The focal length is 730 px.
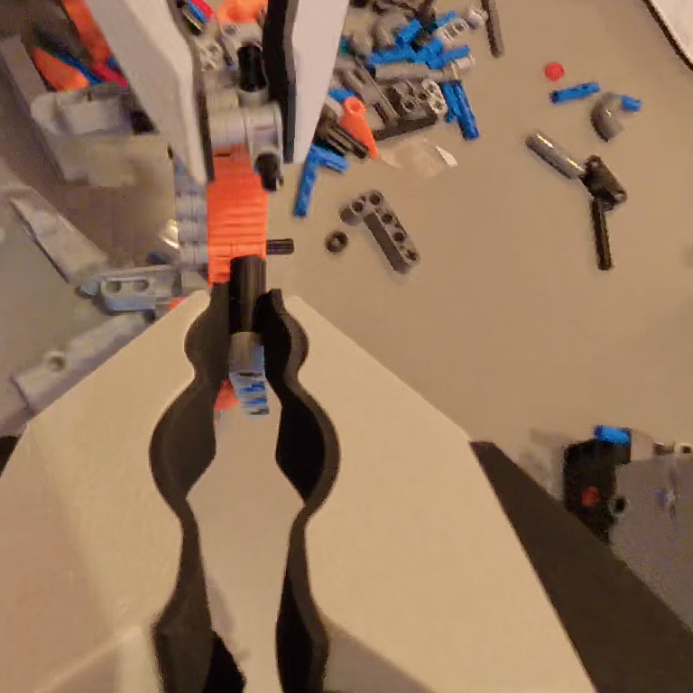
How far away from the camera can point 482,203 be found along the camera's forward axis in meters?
0.295

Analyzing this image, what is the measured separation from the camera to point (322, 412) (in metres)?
0.099

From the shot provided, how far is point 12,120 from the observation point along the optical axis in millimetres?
225

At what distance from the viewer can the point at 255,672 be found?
201 millimetres

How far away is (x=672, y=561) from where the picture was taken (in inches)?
7.94

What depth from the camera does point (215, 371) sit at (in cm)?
12.2

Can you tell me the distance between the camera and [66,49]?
9.34 inches

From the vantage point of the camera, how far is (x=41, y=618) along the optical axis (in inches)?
2.61

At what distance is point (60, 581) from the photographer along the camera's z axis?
0.070 meters
